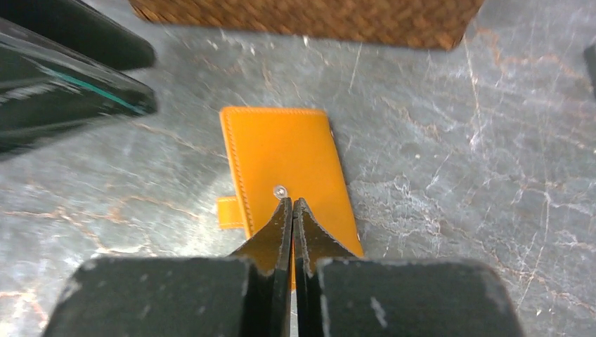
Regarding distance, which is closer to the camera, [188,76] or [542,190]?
[542,190]

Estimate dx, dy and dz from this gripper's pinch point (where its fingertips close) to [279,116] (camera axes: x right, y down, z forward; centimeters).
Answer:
(-0.9, -4.8, 3.4)

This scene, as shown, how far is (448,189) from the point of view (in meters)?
0.206

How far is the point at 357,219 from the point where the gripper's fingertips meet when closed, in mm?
76

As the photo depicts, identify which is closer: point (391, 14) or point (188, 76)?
point (391, 14)

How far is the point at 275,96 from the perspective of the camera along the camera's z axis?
0.229 meters

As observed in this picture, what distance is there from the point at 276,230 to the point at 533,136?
20.3cm

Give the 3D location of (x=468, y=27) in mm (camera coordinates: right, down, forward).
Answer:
(126, -104, 221)

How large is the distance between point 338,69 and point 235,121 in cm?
10.0

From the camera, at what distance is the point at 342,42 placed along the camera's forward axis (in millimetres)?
230

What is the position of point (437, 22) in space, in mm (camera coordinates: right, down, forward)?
(90, -94, 193)

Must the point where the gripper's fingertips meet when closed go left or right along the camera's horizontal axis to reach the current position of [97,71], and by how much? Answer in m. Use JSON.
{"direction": "left", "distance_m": 0.079}

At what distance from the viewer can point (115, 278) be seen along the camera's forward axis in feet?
0.107

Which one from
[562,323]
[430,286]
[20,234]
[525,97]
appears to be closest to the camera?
[430,286]

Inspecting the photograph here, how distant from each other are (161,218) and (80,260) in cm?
6.9

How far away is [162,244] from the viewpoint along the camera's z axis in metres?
0.221

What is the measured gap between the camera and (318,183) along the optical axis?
185 mm

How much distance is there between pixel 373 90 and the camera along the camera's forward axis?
0.221m

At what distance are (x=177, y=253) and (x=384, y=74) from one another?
200 mm

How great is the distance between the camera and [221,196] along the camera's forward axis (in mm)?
221

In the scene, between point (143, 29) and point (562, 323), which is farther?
point (143, 29)

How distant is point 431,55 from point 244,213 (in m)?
0.177

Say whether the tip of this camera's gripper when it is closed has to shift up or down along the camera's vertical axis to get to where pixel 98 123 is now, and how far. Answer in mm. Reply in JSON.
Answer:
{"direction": "up", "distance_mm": 37}

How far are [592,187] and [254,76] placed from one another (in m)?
0.243

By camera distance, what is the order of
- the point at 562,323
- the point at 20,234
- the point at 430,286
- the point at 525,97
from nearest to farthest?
the point at 430,286
the point at 562,323
the point at 525,97
the point at 20,234

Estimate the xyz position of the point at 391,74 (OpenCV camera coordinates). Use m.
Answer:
(0.070, -0.070, 0.222)

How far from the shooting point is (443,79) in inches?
8.55
